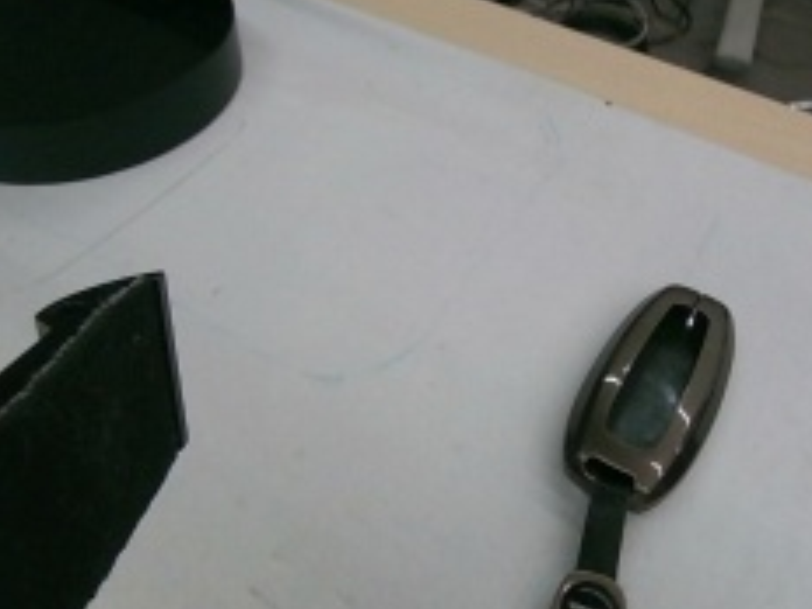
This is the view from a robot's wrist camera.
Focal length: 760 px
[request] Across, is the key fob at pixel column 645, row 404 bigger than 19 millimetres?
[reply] yes
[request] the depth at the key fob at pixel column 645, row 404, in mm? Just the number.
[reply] 235
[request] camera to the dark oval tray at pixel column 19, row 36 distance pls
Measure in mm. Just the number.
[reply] 383
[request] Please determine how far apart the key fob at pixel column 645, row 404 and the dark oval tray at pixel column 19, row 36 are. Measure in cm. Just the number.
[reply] 35.5
